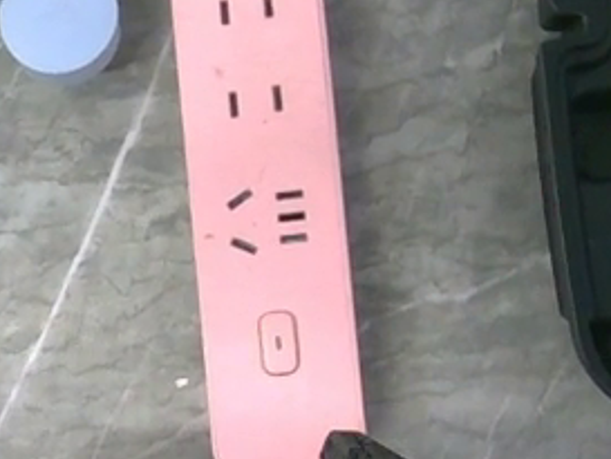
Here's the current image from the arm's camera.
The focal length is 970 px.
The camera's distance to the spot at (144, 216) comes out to thirteen inches.
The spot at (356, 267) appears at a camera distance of twelve inches.
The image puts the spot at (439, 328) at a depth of twelve inches.
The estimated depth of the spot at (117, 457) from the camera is twelve inches.
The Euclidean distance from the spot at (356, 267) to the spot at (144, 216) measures three inches.
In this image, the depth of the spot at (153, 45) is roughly thirteen inches.
